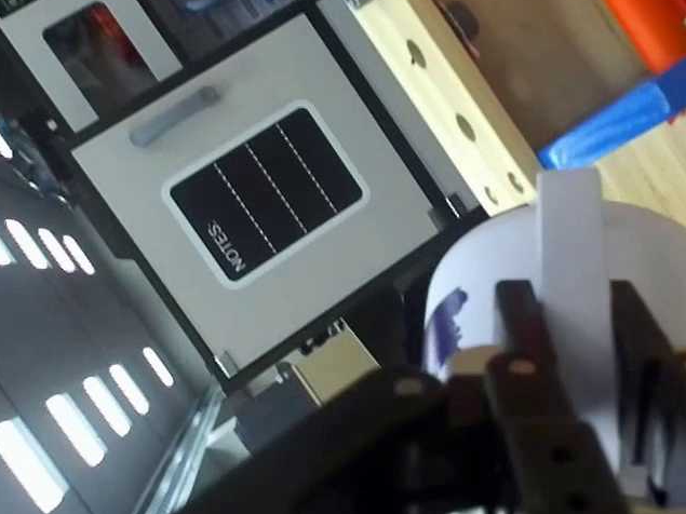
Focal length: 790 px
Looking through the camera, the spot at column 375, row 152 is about 0.9 meters away.
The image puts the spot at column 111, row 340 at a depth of 5.4 meters.
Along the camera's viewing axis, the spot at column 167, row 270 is 0.9 meters out.
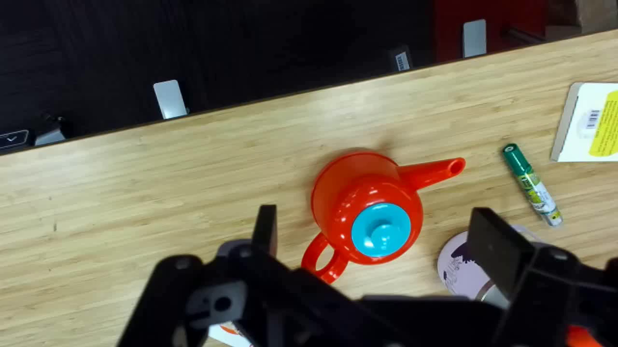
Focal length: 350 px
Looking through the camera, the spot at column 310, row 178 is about 0.4 meters away.
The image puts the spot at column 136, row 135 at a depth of 0.4 meters.
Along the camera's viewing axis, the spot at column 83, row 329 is 0.4 meters out.
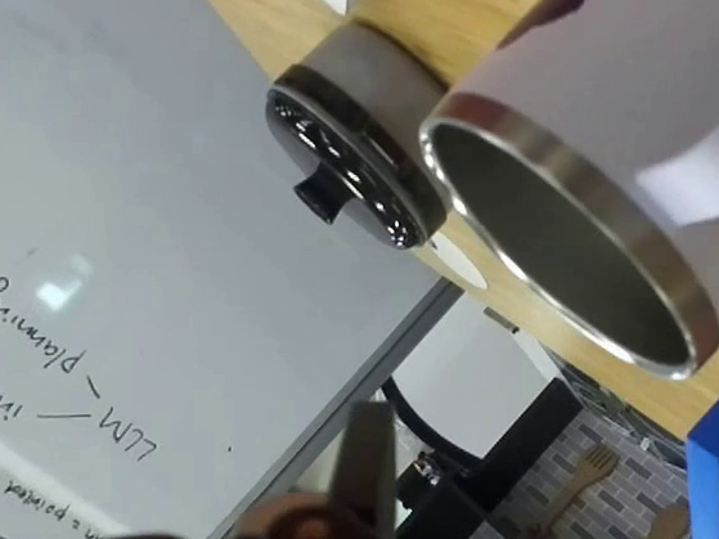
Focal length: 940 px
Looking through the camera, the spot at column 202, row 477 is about 1.5 meters away.
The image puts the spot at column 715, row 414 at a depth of 0.3 meters.
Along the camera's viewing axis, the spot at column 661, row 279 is 0.2 meters out.
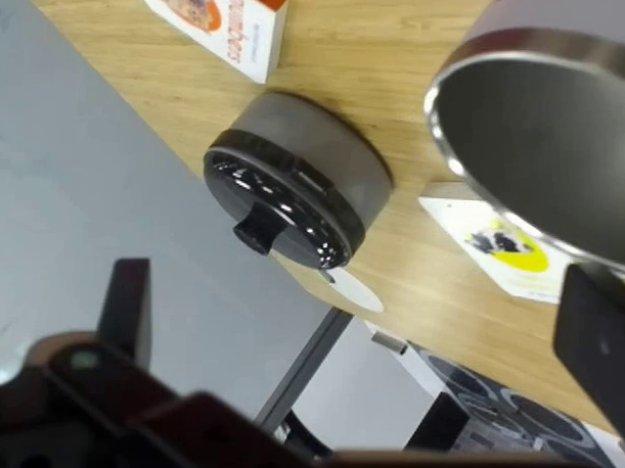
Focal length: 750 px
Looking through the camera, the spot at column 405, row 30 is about 0.4 meters away.
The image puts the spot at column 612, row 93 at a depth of 0.2 meters.
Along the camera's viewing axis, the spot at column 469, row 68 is 0.2 meters out.
